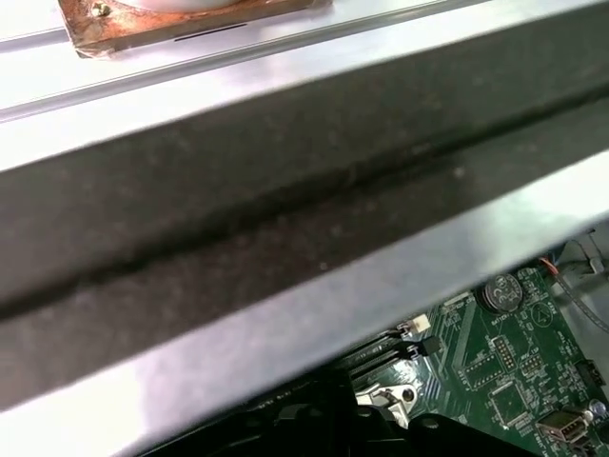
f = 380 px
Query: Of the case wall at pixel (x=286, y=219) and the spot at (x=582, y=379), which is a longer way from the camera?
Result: The spot at (x=582, y=379).
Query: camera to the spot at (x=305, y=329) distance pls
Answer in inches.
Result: 1.0 in.
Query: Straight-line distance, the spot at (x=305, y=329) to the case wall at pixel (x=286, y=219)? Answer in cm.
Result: 0.7 cm.
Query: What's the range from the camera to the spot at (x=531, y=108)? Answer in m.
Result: 0.030 m.
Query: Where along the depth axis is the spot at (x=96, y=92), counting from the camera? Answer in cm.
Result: 20.4 cm.
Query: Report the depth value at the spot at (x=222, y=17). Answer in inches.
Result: 8.7 in.
